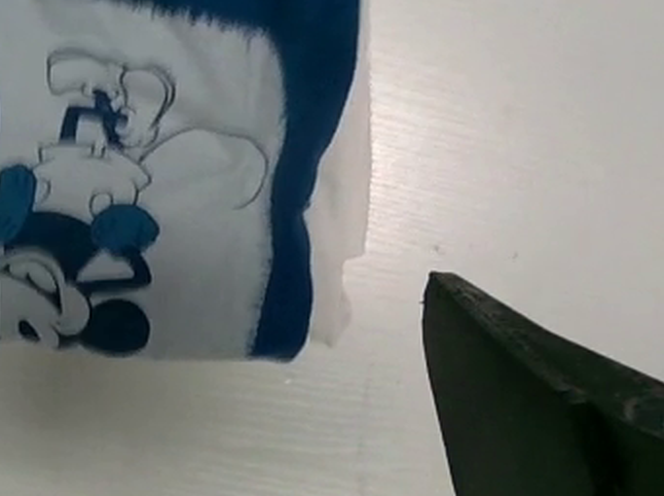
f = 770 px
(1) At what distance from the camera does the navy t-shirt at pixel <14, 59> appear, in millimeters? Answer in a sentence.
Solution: The estimated depth of the navy t-shirt at pixel <14, 59> from the camera is 257 mm.
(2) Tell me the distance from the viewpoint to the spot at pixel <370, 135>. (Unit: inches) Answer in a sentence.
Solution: The spot at pixel <370, 135> sits 13.5 in from the camera.
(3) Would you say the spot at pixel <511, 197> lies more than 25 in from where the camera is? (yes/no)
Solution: No.
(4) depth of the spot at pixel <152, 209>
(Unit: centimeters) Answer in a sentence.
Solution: The z-distance from the camera to the spot at pixel <152, 209> is 26.8 cm.
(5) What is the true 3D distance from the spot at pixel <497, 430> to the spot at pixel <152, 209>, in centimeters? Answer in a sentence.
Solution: distance from the spot at pixel <497, 430> to the spot at pixel <152, 209> is roughly 18.3 cm
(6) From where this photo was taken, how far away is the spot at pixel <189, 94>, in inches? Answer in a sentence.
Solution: The distance from the camera to the spot at pixel <189, 94> is 10.6 in.
